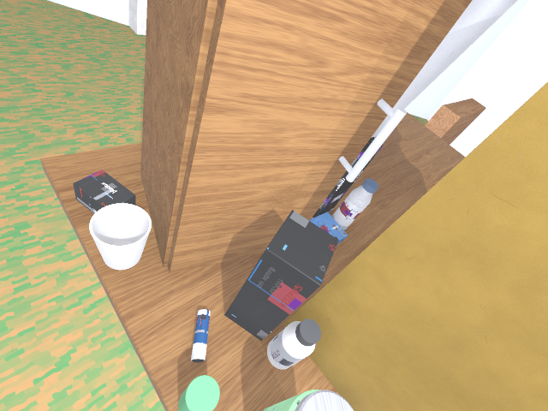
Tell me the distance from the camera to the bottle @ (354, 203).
~59.2cm.
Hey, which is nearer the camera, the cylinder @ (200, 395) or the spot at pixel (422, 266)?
The spot at pixel (422, 266).
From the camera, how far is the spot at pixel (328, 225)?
~60.4cm.
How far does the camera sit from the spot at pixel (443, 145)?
~126.3cm.
